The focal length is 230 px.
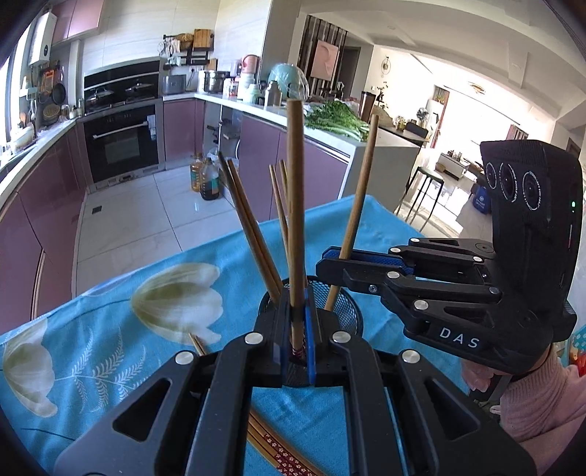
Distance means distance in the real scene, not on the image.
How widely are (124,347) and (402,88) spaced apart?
5.86m

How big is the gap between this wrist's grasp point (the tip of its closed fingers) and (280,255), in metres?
0.22

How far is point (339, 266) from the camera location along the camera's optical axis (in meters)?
0.14

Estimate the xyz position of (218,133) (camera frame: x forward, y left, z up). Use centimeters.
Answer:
(161.1, 62.2, 82.6)

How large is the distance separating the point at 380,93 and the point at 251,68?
358.7 centimetres

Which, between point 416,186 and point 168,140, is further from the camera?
point 416,186

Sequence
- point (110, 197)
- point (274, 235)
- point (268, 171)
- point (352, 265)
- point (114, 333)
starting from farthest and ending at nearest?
1. point (110, 197)
2. point (268, 171)
3. point (274, 235)
4. point (114, 333)
5. point (352, 265)

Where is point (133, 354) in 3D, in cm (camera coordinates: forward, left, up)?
(18.6, 19.1, -13.9)

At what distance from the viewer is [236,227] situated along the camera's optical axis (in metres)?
1.55

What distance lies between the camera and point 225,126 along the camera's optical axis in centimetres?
150.3

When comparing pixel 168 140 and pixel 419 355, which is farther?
pixel 168 140

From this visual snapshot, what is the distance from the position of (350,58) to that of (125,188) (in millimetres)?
4127

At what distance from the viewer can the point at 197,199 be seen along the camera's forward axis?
1.74 m

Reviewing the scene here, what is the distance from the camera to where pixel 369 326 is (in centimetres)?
28.1

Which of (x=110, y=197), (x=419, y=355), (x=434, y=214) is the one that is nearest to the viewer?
(x=419, y=355)

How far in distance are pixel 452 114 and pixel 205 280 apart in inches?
260.08

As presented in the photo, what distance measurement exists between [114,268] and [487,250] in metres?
1.58

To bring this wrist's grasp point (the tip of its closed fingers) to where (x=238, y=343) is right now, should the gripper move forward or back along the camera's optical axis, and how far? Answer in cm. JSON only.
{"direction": "back", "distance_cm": 5.5}

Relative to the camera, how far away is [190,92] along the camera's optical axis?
1804 mm

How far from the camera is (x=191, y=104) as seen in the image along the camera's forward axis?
5.771ft

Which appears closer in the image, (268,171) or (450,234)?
(268,171)

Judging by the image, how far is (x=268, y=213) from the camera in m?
1.29

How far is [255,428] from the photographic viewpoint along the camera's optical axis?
0.16 meters

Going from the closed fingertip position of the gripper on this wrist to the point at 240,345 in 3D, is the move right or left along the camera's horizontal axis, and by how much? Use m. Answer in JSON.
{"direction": "left", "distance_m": 0.020}

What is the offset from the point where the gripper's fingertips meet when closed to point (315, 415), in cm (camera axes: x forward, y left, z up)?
(5.2, -2.2, -15.5)

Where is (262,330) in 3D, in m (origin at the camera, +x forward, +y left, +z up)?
(0.088, 0.014, -0.039)

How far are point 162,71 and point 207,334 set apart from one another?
2.70m
